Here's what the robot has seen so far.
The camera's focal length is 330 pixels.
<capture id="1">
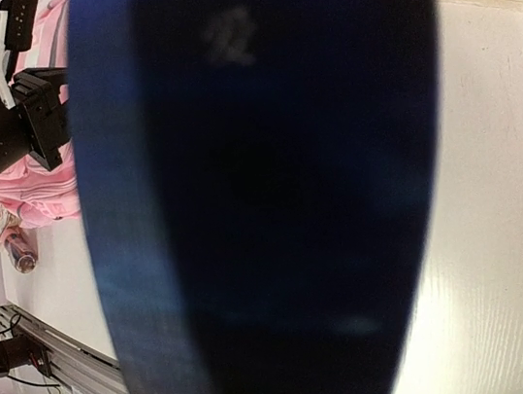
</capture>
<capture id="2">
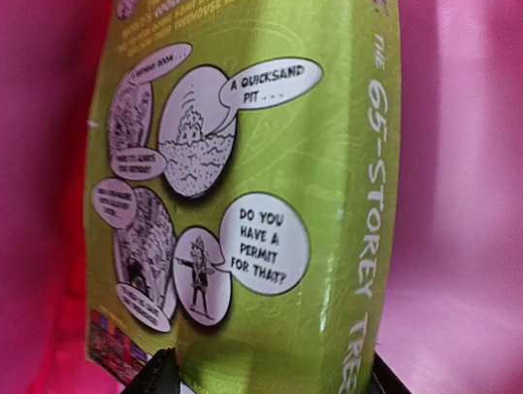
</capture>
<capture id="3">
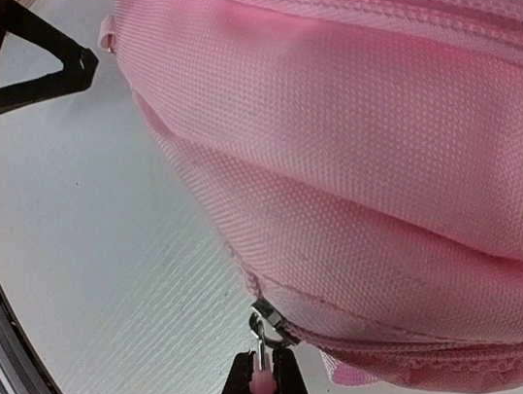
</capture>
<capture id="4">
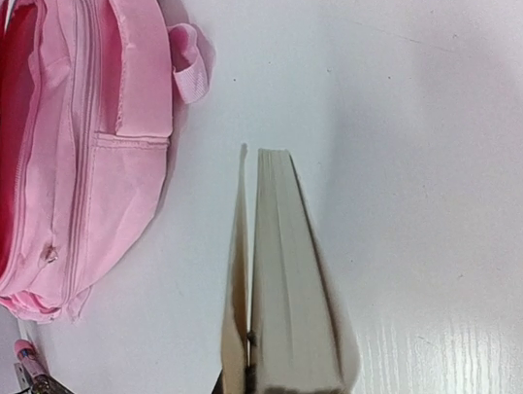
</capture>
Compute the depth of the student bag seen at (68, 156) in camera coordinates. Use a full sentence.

Measured from the camera, the student bag seen at (68, 156) is 19.1 cm away.

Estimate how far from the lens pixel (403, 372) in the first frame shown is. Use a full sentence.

From the lens, pixel (403, 372) in the first frame shown is about 22.1 cm away.

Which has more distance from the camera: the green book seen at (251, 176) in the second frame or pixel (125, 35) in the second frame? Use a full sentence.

Of pixel (125, 35) in the second frame and the green book seen at (251, 176) in the second frame, the one sitting further away is pixel (125, 35) in the second frame.

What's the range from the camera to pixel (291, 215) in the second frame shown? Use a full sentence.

Seen from the camera, pixel (291, 215) in the second frame shown lies at a depth of 6.3 cm.

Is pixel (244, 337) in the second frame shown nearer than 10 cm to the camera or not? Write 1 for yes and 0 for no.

1

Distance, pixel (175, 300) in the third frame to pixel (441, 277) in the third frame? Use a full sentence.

A straight line from pixel (175, 300) in the third frame to pixel (441, 277) in the third frame would be 12.3 cm long.

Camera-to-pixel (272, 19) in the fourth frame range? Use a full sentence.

The camera sees pixel (272, 19) in the fourth frame at a depth of 19.1 cm.

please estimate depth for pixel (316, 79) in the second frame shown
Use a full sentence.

The camera is separated from pixel (316, 79) in the second frame shown by 6.0 cm.

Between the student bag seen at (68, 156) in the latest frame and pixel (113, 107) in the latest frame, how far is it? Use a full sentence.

A straight line from pixel (113, 107) in the latest frame to the student bag seen at (68, 156) in the latest frame would be 4.4 cm long.

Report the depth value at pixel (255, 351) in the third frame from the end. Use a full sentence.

The distance from the camera to pixel (255, 351) in the third frame from the end is 6.7 cm.

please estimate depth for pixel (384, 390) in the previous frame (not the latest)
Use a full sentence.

The camera's distance to pixel (384, 390) in the previous frame (not the latest) comes out to 11.9 cm.

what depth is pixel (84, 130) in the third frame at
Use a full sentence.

Pixel (84, 130) in the third frame has a depth from the camera of 18.5 cm.

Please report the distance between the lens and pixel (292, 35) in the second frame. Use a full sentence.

The estimated depth of pixel (292, 35) in the second frame from the camera is 6.3 cm.

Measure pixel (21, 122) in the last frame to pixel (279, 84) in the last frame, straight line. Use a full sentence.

The estimated distance from pixel (279, 84) in the last frame to pixel (21, 122) in the last frame is 18.6 cm.

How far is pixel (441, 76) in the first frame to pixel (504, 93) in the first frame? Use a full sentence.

Taking depth into account, pixel (441, 76) in the first frame and pixel (504, 93) in the first frame are 4.9 cm apart.

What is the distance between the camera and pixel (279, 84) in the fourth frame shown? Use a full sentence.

From where the picture was taken, pixel (279, 84) in the fourth frame shown is about 18.8 cm away.

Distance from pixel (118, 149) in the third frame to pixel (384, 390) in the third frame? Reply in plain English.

Straight-line distance, pixel (384, 390) in the third frame to pixel (118, 149) in the third frame: 18.1 cm.

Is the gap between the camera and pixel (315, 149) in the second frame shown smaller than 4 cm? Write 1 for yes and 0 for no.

0

